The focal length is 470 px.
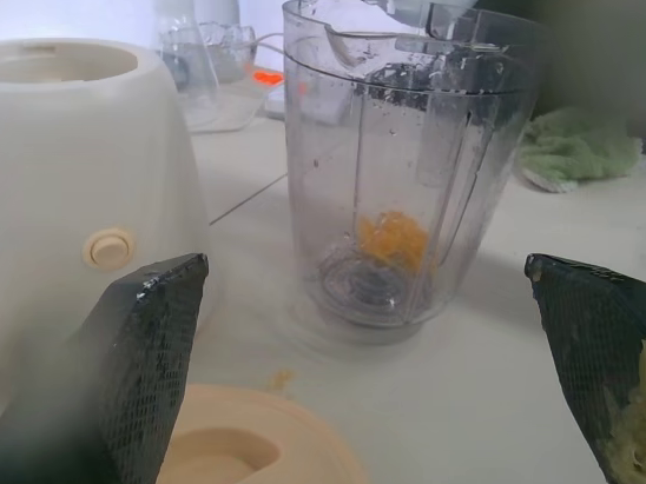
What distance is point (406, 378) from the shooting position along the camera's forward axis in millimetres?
262

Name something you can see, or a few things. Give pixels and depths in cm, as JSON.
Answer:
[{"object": "cream lid", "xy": [268, 462], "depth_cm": 19.1}]

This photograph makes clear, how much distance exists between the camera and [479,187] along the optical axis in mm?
215

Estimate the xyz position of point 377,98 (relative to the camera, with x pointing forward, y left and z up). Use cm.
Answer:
(18.0, -2.1, 5.7)

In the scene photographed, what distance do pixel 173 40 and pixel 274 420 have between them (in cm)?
47.9

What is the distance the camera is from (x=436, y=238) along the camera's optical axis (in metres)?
0.228

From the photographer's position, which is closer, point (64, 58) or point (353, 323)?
point (64, 58)

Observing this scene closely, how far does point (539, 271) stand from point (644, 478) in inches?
1.57

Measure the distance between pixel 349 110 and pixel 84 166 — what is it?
0.369 feet

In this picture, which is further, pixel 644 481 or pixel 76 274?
pixel 76 274

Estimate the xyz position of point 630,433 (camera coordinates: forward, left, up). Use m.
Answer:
(0.068, -0.045, -0.028)

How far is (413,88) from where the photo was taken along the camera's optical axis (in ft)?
0.573

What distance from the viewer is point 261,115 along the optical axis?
0.594 m

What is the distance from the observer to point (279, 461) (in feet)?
0.616

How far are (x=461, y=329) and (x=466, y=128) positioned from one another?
0.154 m

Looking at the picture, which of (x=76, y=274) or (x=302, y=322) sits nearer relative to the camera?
(x=76, y=274)

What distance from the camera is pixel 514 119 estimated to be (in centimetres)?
19.4

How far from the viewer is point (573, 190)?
493 millimetres
